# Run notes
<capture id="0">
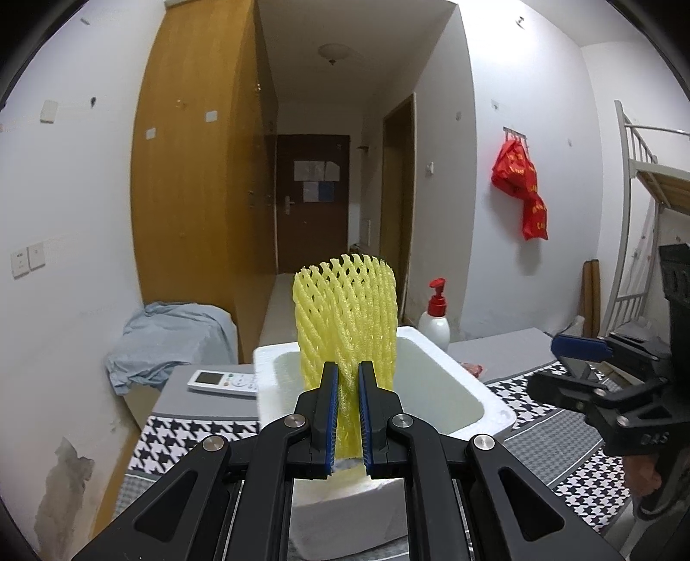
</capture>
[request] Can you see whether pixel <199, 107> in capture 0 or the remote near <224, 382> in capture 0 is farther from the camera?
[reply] Pixel <199, 107> in capture 0.
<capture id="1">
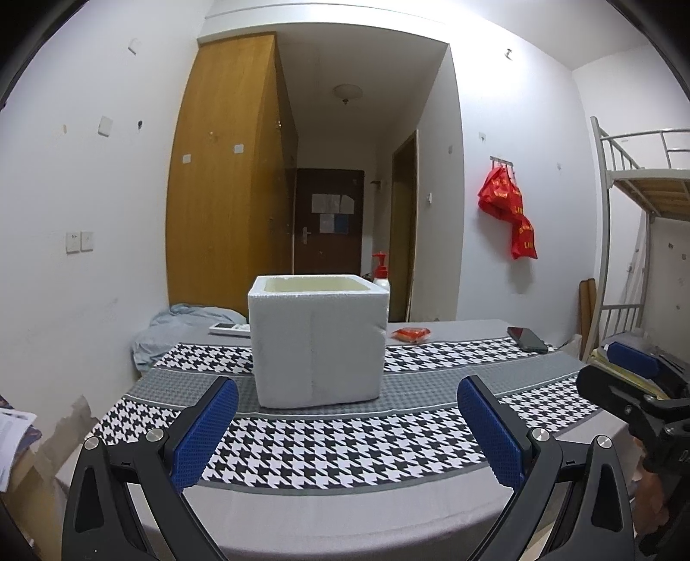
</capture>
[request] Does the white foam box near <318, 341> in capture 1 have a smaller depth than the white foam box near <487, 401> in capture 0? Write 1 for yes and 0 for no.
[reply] 0
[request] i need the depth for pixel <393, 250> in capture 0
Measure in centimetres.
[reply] 280.1 cm.
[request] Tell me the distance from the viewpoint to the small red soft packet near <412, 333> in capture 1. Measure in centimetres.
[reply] 58.6 cm.
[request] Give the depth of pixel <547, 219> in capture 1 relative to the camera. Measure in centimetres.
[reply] 146.8 cm.
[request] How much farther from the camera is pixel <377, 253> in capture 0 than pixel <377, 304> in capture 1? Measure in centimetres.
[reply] 261.7 cm.
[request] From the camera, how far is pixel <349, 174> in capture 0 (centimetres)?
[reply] 346.8 cm.
